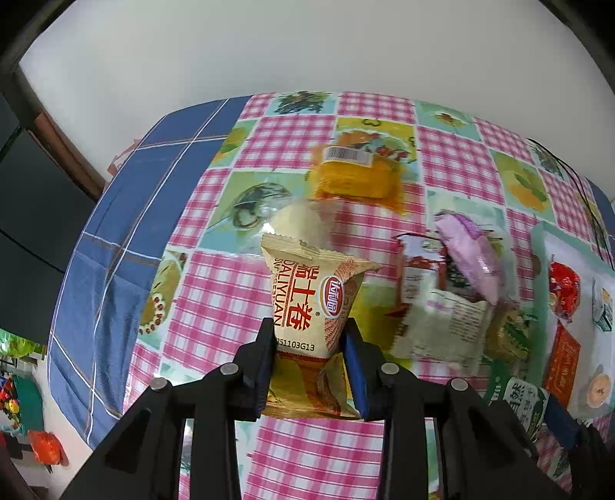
Seen from the camera, of the spot at (308, 282) and the blue plaid cloth at (115, 246) the further one is the blue plaid cloth at (115, 246).
Seen from the camera, of the spot at (258, 460) and the spot at (126, 257) the further one is the spot at (126, 257).
Seen from the camera, of the spot at (476, 363) and the spot at (437, 91) the further one is the spot at (437, 91).
Seen from the camera, of the spot at (397, 190) and the spot at (316, 318) the further one is the spot at (397, 190).
The direct distance between the spot at (397, 190) and the blue plaid cloth at (115, 246) works out to 393 millimetres.
In the real scene, the spot at (126, 257) and the spot at (316, 318) are separated by 305 millimetres, point to point.
